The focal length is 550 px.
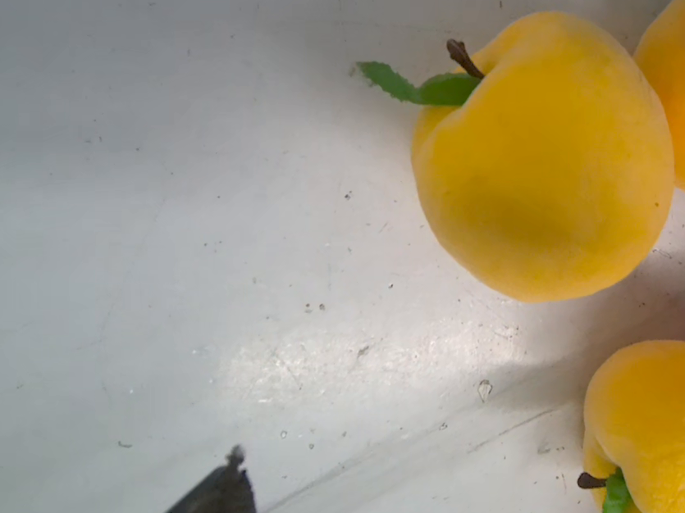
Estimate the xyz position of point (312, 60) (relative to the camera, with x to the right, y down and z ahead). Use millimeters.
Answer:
(-9, -59, 179)

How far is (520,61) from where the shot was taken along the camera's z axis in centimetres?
12.5

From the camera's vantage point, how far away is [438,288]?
20.5 cm

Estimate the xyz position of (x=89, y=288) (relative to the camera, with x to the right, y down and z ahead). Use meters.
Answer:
(-0.070, 0.007, 0.196)

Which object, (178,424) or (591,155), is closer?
(591,155)

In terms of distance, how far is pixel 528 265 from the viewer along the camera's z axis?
0.13 metres

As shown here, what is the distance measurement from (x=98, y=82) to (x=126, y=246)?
0.05 m

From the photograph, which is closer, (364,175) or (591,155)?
(591,155)

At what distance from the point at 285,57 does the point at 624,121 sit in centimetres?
10.7

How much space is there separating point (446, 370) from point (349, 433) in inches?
1.57

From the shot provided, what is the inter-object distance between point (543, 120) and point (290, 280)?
0.11 m

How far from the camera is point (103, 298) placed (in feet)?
0.65

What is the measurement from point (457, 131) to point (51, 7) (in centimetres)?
11.7

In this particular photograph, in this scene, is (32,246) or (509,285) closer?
(509,285)

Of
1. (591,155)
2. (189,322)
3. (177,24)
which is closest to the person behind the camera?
(591,155)

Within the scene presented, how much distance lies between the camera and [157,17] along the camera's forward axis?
0.17 meters

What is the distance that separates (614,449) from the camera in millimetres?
180

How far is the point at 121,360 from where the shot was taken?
0.20 metres

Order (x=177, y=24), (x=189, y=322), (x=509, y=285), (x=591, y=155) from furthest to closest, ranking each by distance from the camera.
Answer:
(x=189, y=322)
(x=177, y=24)
(x=509, y=285)
(x=591, y=155)

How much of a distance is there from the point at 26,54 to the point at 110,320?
0.245 ft

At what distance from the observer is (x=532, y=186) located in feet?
0.39

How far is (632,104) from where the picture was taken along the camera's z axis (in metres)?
0.12

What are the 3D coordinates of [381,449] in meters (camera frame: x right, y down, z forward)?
(0.017, 0.066, 0.222)
